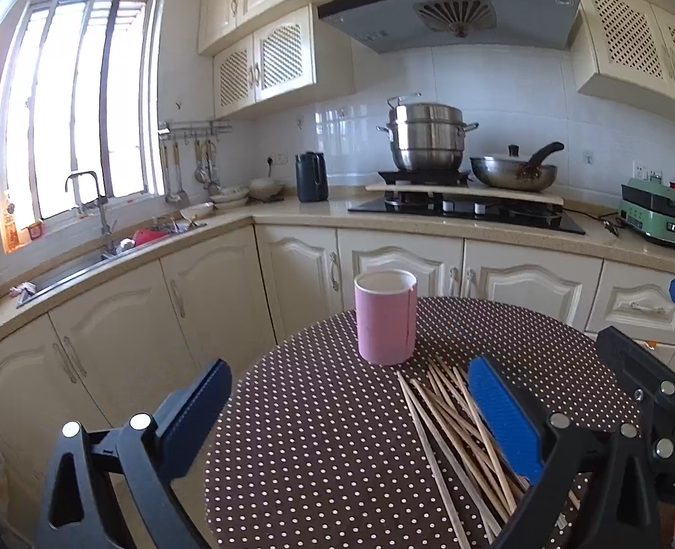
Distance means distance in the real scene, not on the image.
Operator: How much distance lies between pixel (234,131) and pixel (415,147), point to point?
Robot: 120.1 cm.
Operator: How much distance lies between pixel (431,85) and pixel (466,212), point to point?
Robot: 71.1 cm.
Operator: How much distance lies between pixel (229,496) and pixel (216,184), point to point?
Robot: 159.8 cm.
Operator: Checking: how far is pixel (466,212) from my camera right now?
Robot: 78.9 cm.
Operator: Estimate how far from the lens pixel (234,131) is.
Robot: 152.9 cm.
